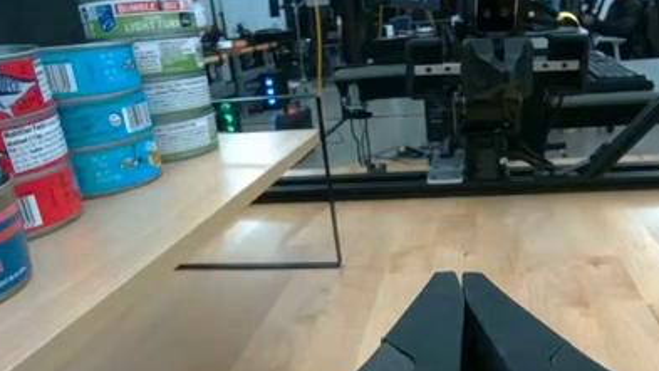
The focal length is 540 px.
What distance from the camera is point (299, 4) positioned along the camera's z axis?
4.92 meters

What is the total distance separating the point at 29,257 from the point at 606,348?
36.0cm

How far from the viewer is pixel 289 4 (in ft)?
16.24

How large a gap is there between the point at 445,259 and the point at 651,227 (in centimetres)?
24.9

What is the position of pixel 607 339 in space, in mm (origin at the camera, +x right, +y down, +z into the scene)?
(206, 114, 372)

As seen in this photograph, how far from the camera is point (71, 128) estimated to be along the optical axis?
0.37 metres

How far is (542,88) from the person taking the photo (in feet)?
1.88

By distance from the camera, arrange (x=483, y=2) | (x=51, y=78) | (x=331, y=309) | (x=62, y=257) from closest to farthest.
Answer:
(x=62, y=257) → (x=51, y=78) → (x=331, y=309) → (x=483, y=2)

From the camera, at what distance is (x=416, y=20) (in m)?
1.33

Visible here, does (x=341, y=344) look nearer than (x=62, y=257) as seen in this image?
No

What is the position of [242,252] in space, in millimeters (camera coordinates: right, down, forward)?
(-103, 82, 678)

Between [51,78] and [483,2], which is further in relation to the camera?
[483,2]

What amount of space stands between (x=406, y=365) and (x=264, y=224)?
28.02 inches

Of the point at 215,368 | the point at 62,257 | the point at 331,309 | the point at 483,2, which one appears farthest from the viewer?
the point at 483,2

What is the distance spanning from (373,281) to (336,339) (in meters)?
0.14

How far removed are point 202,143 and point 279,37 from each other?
4720 mm

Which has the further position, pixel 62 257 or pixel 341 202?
pixel 341 202

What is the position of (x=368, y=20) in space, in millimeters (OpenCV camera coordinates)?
(97, -393, 1320)

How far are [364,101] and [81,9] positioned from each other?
0.88 metres

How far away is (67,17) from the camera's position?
1556mm

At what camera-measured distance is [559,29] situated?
553 millimetres

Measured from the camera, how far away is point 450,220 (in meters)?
0.68

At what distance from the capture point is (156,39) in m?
0.45
